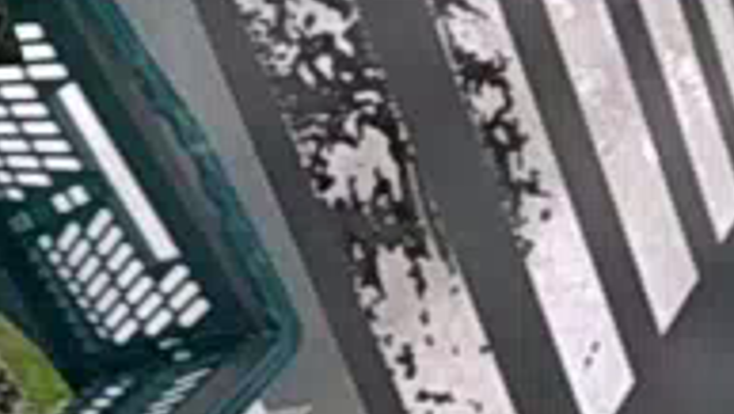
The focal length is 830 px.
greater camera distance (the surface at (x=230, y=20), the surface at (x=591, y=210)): The surface at (x=591, y=210)
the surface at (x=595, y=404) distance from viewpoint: 2.54 m
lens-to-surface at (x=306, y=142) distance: 1.79 m
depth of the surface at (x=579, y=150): 2.85 m
